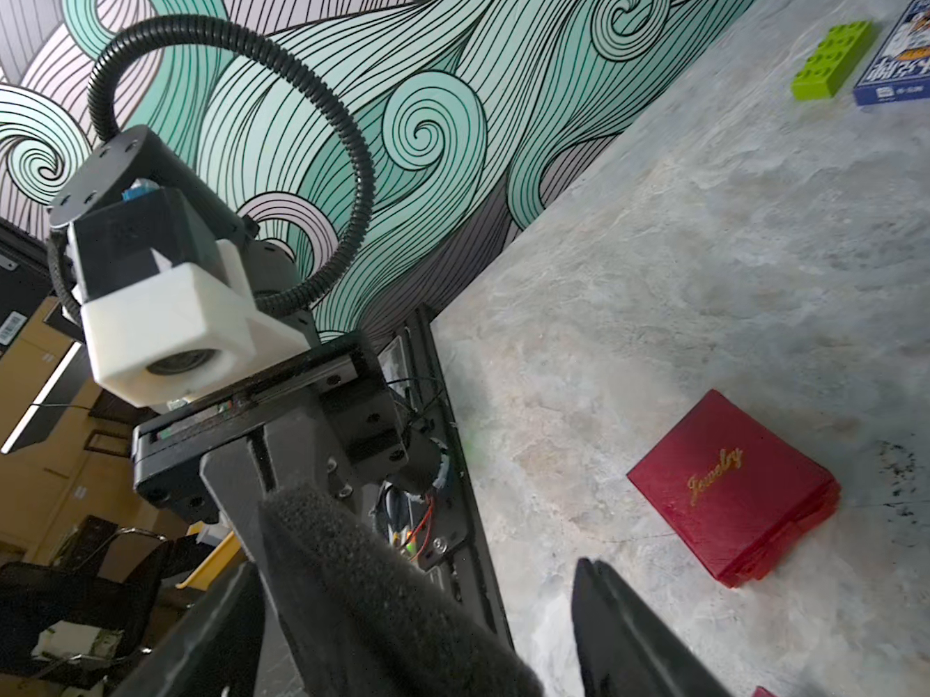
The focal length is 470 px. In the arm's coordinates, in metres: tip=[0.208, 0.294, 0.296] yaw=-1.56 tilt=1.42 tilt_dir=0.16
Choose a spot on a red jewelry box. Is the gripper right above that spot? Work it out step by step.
Red jewelry box: at (731, 485)
Going straight down, the gripper lands: below the image
Gap right in the image ≈ 0.036 m
Gap up in the image ≈ 0.130 m
Image right, in the arm's axes = (cos(yaw), sin(yaw)) = (cos(-1.56), sin(-1.56)) = (0.011, -1.000)
Image up, in the arm's axes = (-sin(yaw), cos(yaw)) = (1.000, 0.011)
Move = gap right × image right + gap up × image up = 0.036 × (0.011, -1.000) + 0.130 × (1.000, 0.011) = (0.130, -0.035) m
Goal = tip + move = (0.208, 0.294) + (0.130, -0.035) = (0.338, 0.259) m
Distance to move = √(0.130² + (-0.035)²) = 0.135 m
Lined up (within 0.02 m)? 0.135 ≥ 0.02, so no
